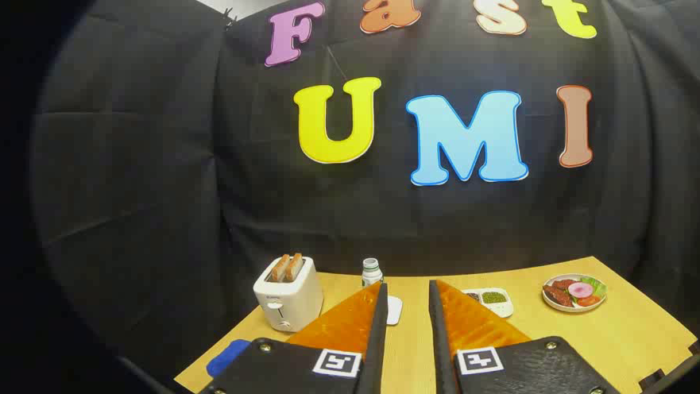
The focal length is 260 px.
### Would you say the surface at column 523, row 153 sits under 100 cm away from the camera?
yes

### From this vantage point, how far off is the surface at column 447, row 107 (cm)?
about 74.8 cm

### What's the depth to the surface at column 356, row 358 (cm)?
about 7.3 cm

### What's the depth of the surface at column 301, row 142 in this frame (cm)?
about 91.9 cm

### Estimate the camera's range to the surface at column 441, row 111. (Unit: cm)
about 75.6 cm

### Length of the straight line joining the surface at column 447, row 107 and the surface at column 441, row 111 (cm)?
about 2.7 cm

